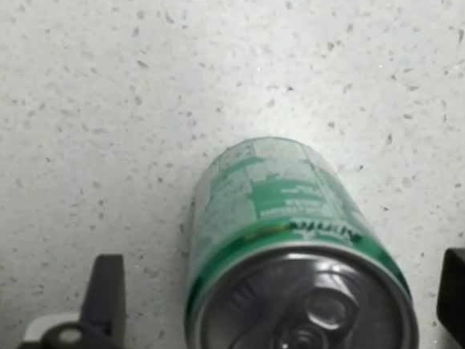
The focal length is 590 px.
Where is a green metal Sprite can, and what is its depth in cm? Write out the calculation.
Location: (300, 321)
Edge pixels: (189, 275), (395, 263)
Size in the image = sqrt((395 - 189)^2 + (275 - 263)^2) = 206 px
True size ≈ 4.9 cm
Depth = focal length * true size / size in the image = 590 * 4.9 / 206 = 14.0 cm
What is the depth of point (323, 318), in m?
0.138
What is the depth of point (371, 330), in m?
0.139
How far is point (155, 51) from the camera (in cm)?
21.9
